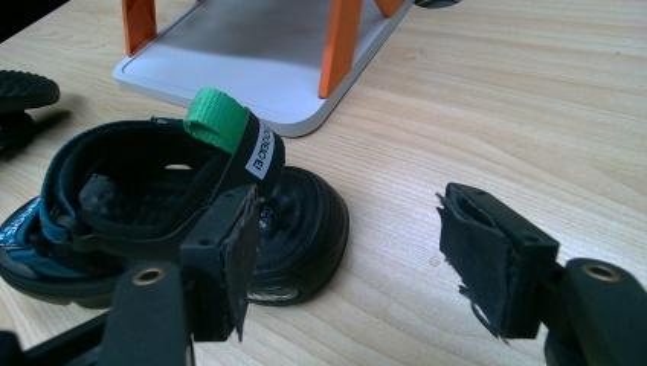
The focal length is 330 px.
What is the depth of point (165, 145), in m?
0.167
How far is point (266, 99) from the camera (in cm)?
24.7
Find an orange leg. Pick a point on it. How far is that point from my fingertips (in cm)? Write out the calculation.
Where the fingertips would meet: at (349, 202), depth ≈ 11.2 cm
Orange leg: at (141, 20), depth ≈ 33.2 cm
Ahead = object depth − fingertip depth = 33.2 − 11.2 = 22.0 cm
Right of the fingertips ≈ -19.2 cm
Down from the fingertips ≈ -17.0 cm
Distance = √(ahead² + right² + down²) = √(22.0² + (-19.2)² + (-17.0)²) = 33.8 cm
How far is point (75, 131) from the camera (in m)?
0.298
